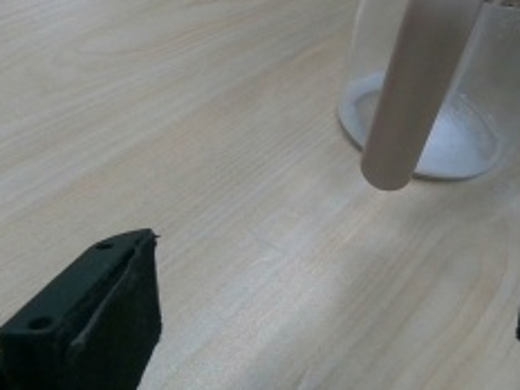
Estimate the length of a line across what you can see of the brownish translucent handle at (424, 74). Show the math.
Actual size ~ 1.7 cm
Edges: (390, 60), (448, 84)
Apparent size = sqrt((448 - 390)**2 + (84 - 60)**2) = 63 px
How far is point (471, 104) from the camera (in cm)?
17.1
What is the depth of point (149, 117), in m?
0.20
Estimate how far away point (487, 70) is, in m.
0.16
